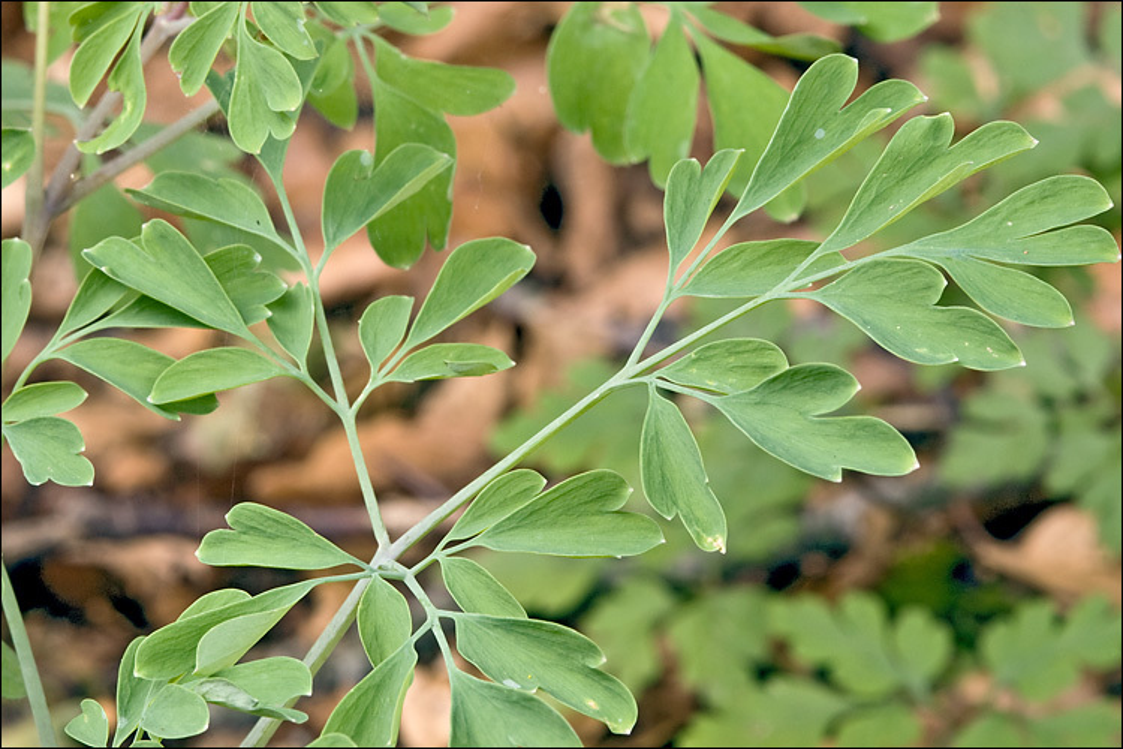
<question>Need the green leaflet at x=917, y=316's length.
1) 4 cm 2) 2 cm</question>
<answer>2</answer>
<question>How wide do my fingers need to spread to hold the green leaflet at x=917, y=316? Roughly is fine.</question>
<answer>1 cm.</answer>
